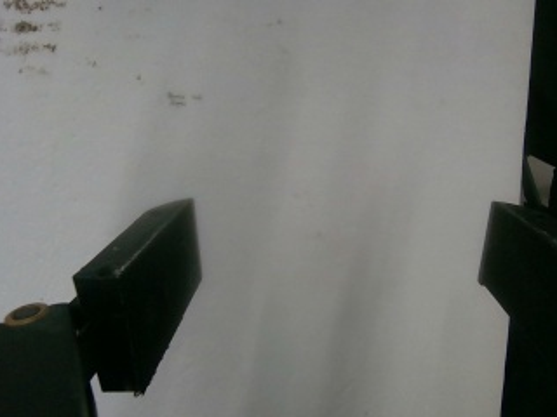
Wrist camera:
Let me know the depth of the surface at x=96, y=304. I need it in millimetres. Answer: Roughly 70mm from the viewpoint.
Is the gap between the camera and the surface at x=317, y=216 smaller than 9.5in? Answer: yes
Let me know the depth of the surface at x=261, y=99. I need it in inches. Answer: About 7.0in from the camera.
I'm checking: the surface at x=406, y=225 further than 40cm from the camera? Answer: no
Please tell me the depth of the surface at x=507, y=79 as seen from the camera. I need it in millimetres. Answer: Roughly 173mm.
